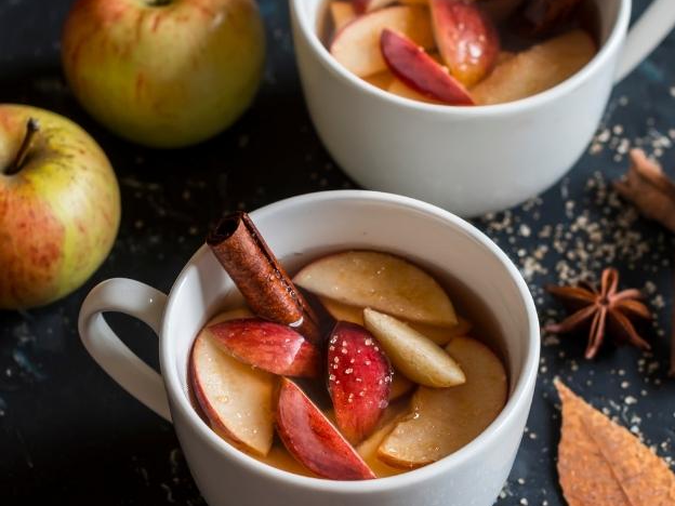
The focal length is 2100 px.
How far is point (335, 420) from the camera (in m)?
0.60
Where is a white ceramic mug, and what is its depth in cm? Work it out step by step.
Pixel: (304, 501)
Edge pixels: (93, 290), (508, 470)
Apparent size = √((508 - 93)² + (470 - 290)²) = 452 px
True size ≈ 12.7 cm
Depth = focal length · true size / apparent size = 2100 · 12.7 / 452 = 59.0 cm
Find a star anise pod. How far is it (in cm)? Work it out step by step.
Pixel: (600, 311)
Edge pixels: (546, 289), (649, 318)
Apparent size = √((649 - 546)² + (318 - 289)²) = 107 px
True size ≈ 3.4 cm
Depth = focal length · true size / apparent size = 2100 · 3.4 / 107 = 66.7 cm
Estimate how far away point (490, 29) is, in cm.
68.7
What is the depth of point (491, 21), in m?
0.69
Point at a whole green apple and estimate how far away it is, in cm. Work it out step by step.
Pixel: (163, 48)
Edge pixels: (62, 43), (264, 55)
Apparent size = √((264 - 62)² + (55 - 43)²) = 202 px
True size ≈ 6.7 cm
Depth = focal length · true size / apparent size = 2100 · 6.7 / 202 = 69.7 cm
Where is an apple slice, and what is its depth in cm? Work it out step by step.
Pixel: (378, 285)
Edge pixels: (303, 267), (452, 306)
Apparent size = √((452 - 303)² + (306 - 267)²) = 154 px
True size ≈ 4.6 cm
Depth = focal length · true size / apparent size = 2100 · 4.6 / 154 = 62.7 cm
